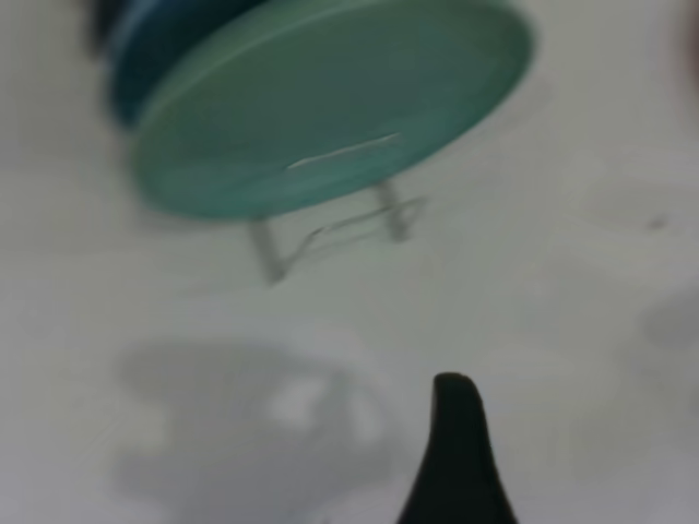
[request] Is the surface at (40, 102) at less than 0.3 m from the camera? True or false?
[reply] false
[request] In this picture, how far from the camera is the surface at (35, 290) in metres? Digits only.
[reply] 0.392
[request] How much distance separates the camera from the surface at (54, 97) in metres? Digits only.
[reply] 0.412
